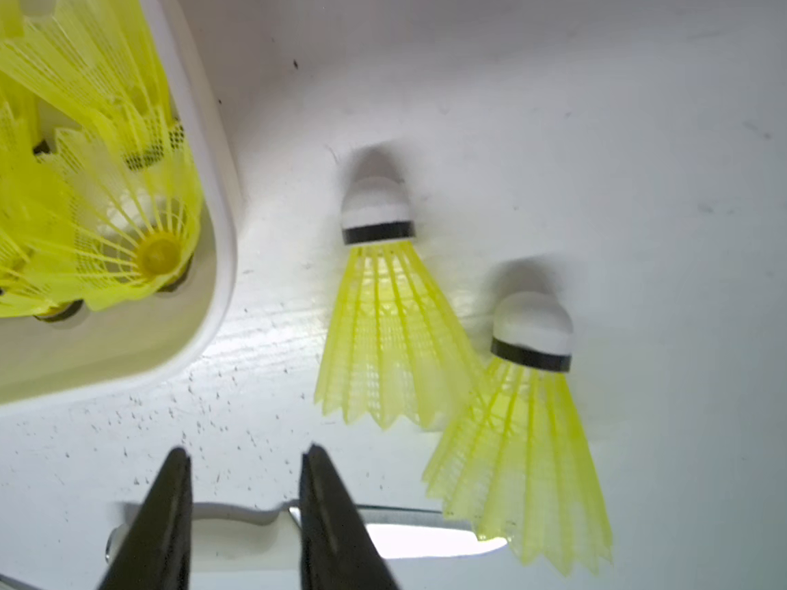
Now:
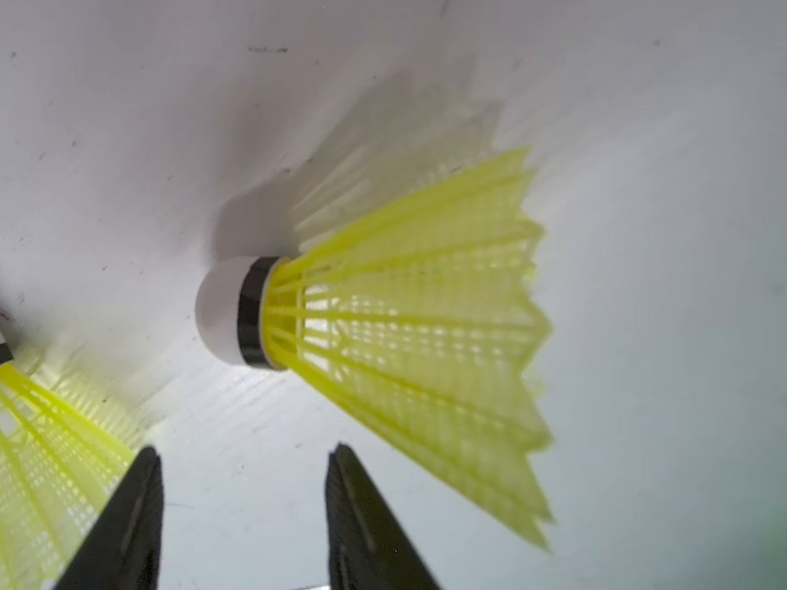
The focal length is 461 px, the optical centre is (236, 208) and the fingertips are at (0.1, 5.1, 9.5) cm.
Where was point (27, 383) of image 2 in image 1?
[419, 265]
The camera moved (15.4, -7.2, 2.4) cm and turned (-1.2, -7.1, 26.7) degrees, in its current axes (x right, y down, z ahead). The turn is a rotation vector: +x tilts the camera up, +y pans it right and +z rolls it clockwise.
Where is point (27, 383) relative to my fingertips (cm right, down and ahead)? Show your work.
Match in image 1: (419, 265)
Lens distortion: small
Without the rotation = (419, 265) rotated by (1.2, 7.1, -26.7) degrees = (491, 152)
Parallax in x = 491 - 27 = 464 px
Pixels from centre = 491 - 236 = 255 px
Depth = (focal length * move right - pixels from centre * move ahead) / parallax = (461 * 15.4 - 255 * 2.4) / 464 = (7099.4 - 612) / 464 = 6487.4 / 464 = 14.0 cm
Right of the camera ≈ -6.4 cm
Down from the camera ≈ 5.0 cm
Offset = (right, down, depth) - fingertips = (-6.4, 5.0, 14.0) - (0.1, 5.1, 9.5) = (-6.5, -0.1, 4.5) cm
If I closed now, would that point be between the fingertips? no
